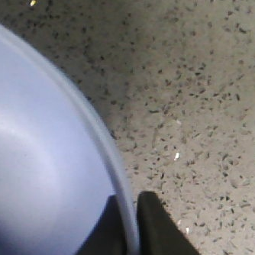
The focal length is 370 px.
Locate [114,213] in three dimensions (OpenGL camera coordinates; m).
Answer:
(-0.003, -0.023, -0.099)

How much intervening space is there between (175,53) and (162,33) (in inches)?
0.42

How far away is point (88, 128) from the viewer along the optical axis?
11.6 centimetres

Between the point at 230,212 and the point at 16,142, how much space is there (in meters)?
0.098

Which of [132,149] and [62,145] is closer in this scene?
[62,145]

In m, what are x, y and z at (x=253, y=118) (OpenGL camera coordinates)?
(0.056, 0.004, -0.164)

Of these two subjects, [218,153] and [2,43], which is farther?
[218,153]

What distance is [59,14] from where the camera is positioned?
17.2 cm

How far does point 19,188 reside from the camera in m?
0.146

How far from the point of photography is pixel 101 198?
0.421 feet

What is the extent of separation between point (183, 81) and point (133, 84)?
23 mm

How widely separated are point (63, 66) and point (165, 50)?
47mm

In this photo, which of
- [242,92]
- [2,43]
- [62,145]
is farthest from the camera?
[242,92]

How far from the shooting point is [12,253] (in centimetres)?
14.5

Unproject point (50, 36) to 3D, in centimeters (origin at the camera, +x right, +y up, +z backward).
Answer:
(-3.5, 4.2, -17.3)

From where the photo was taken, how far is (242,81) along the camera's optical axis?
0.164 meters

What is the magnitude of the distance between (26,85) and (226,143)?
0.299 feet

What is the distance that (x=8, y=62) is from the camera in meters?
0.120

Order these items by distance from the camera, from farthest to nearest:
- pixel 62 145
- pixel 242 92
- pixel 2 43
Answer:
pixel 242 92 > pixel 62 145 > pixel 2 43

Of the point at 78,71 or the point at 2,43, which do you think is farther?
the point at 78,71

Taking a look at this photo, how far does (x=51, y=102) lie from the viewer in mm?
125

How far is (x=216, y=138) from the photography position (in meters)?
0.167

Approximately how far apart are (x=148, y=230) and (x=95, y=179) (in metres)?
0.043
